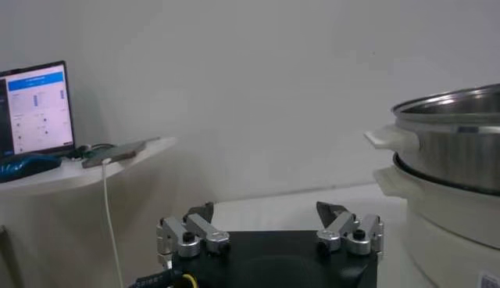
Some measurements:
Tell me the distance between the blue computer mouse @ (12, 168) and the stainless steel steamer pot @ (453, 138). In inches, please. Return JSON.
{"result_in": 24.1}
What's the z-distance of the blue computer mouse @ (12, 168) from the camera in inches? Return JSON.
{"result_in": 16.4}
